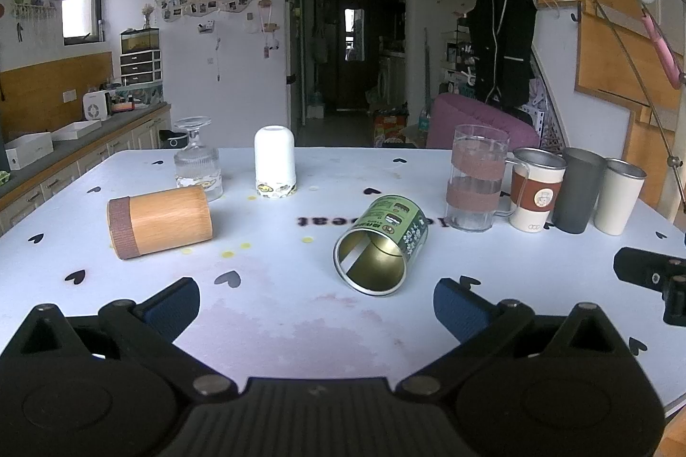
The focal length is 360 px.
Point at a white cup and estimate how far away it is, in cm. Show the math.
Location: (273, 141)
Opposite edges: (274, 125), (276, 197)
Size in pixels = √((276 - 274)² + (197 - 125)²) = 72 px
Actual size ≈ 10.6 cm
Depth = focal length · actual size / size in pixels = 360 · 10.6 / 72 = 53.0 cm
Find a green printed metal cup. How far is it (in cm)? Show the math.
Location: (374, 255)
Opposite edges: (349, 284), (419, 209)
Size in pixels = √((419 - 349)² + (284 - 209)²) = 103 px
Actual size ≈ 10.1 cm
Depth = focal length · actual size / size in pixels = 360 · 10.1 / 103 = 35.3 cm
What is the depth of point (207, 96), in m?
2.77
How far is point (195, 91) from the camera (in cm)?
275.4
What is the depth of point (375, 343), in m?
0.27
